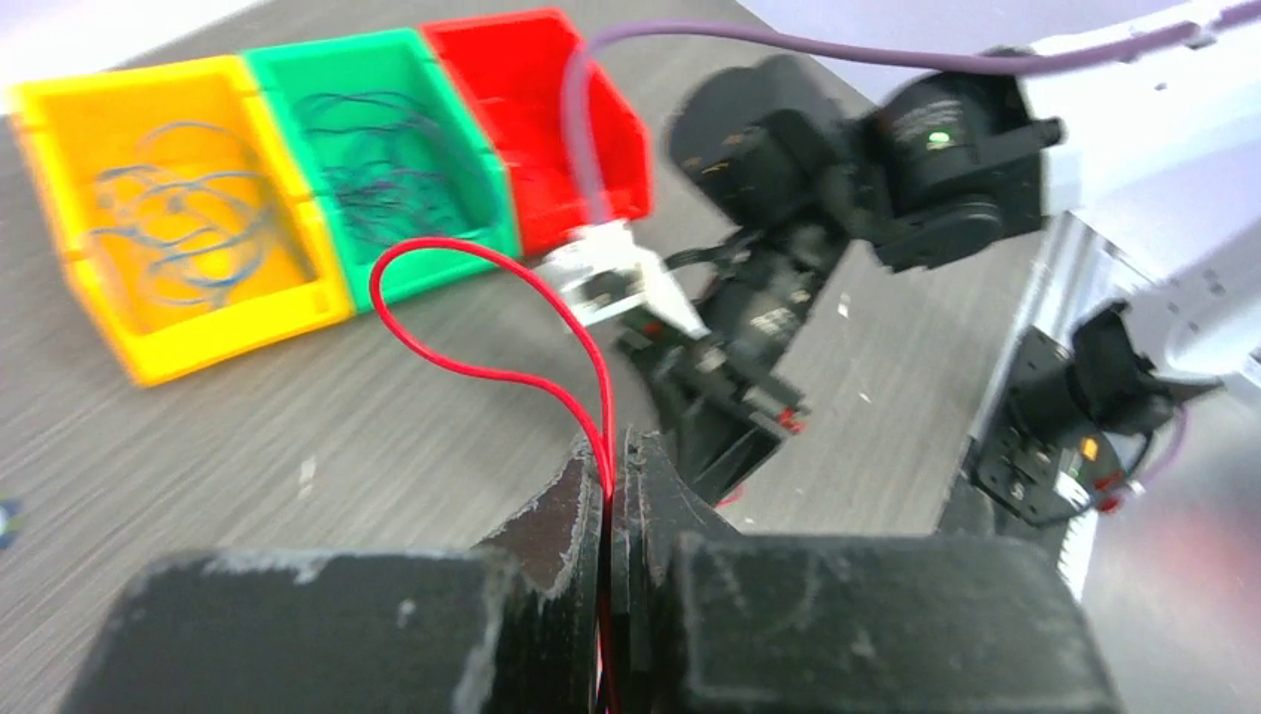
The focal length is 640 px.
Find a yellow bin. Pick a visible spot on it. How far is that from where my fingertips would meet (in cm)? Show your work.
Where the fingertips would meet: pixel (616, 438), depth ~ 14.9 cm
Yellow bin: pixel (186, 219), depth ~ 43.1 cm
Forward = object depth - fingertip depth = 43.1 - 14.9 = 28.2 cm
Right of the fingertips ~ -29.7 cm
Down from the fingertips ~ -11.2 cm
Total distance = sqrt(forward**2 + right**2 + down**2) = sqrt(28.2**2 + (-29.7)**2 + (-11.2)**2) = 42.5 cm
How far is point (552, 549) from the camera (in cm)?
7.7
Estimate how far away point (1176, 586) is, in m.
0.54
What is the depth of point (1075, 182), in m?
0.27
